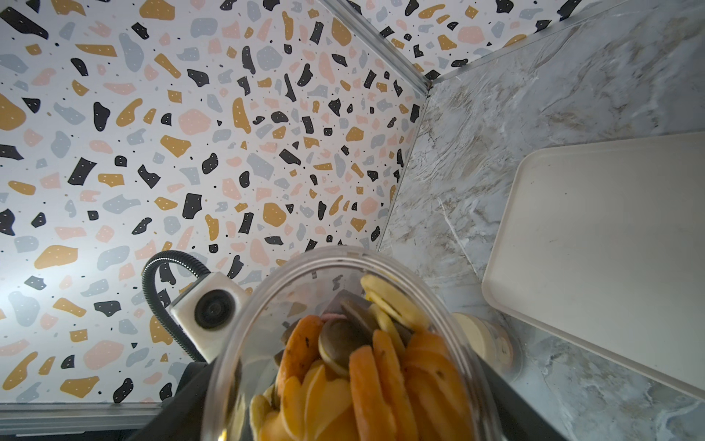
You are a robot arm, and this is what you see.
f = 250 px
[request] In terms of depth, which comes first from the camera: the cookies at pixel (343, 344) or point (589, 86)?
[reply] The cookies at pixel (343, 344) is closer to the camera.
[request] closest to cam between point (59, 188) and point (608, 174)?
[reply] Going with point (608, 174).
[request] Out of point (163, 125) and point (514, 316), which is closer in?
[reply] That would be point (514, 316).
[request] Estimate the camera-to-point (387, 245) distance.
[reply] Approximately 697 mm.
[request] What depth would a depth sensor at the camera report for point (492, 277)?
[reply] Its depth is about 430 mm.
